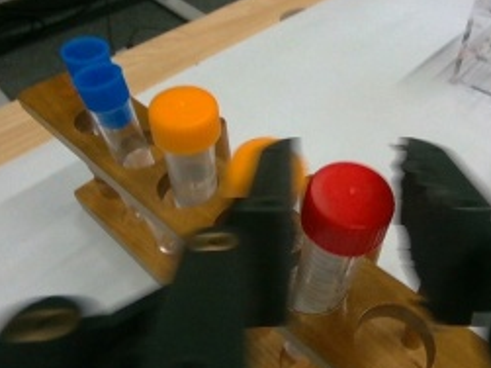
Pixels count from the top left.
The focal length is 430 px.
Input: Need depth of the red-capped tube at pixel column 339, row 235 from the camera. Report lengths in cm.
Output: 8.7 cm
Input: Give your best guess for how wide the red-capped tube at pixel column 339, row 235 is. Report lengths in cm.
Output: 1.6 cm
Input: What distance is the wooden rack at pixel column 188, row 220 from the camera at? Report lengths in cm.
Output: 14.8 cm
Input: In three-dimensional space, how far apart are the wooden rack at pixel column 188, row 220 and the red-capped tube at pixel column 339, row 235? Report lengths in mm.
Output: 78 mm
